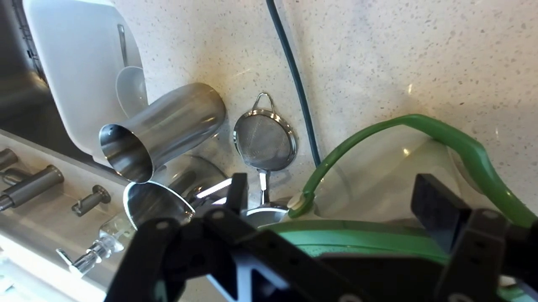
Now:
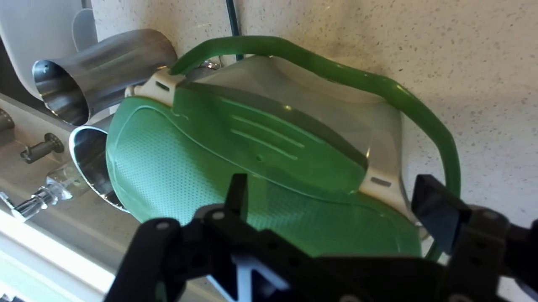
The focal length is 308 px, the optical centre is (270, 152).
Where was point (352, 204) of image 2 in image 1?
hidden
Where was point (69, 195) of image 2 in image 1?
[120, 247]
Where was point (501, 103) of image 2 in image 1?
out of view
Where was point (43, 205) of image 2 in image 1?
[98, 259]
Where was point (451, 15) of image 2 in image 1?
[514, 46]
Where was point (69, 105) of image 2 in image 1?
[132, 164]
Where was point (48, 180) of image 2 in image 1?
[101, 233]
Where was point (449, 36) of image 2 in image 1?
[514, 66]
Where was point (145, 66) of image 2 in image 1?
[198, 118]
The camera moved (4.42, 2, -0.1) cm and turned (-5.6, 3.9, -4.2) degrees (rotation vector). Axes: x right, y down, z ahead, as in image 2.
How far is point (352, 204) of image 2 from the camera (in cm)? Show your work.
Same point in image 1: hidden, so can't triangulate
Depth by eye ~ 16.7 cm
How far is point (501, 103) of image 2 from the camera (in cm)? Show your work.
Same point in image 1: out of view, so can't triangulate
Depth by eye ~ 32.4 cm
